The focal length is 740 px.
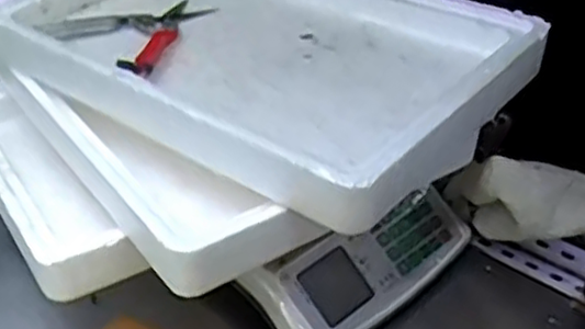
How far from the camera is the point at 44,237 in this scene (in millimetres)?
580

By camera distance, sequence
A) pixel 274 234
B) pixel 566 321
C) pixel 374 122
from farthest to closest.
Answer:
1. pixel 566 321
2. pixel 374 122
3. pixel 274 234

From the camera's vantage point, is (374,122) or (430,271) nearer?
(374,122)

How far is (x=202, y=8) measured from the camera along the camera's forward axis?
79.9 cm

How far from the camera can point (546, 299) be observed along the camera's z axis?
28.61 inches

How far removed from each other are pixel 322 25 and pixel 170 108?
259 mm

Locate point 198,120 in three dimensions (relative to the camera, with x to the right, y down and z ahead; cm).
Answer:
(-7.0, -3.3, 54.5)

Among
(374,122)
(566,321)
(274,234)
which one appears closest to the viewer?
(274,234)

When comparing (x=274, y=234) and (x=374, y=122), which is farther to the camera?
(x=374, y=122)

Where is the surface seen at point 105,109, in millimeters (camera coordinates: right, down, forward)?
(-159, -47, 619)

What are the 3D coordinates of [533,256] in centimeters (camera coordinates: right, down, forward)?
(23.7, 9.0, 75.6)

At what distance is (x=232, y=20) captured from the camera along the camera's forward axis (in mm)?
766

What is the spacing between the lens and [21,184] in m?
0.636

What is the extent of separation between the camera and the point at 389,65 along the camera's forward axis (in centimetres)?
68.2

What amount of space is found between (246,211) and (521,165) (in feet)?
0.940

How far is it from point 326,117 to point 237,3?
27.4cm

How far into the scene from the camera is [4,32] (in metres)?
0.667

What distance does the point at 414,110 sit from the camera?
0.606 metres

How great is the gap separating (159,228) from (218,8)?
0.360 metres

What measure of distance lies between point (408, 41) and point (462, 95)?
145 mm

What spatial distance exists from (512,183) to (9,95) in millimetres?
507

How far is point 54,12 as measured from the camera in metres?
0.774

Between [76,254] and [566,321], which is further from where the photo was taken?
[566,321]
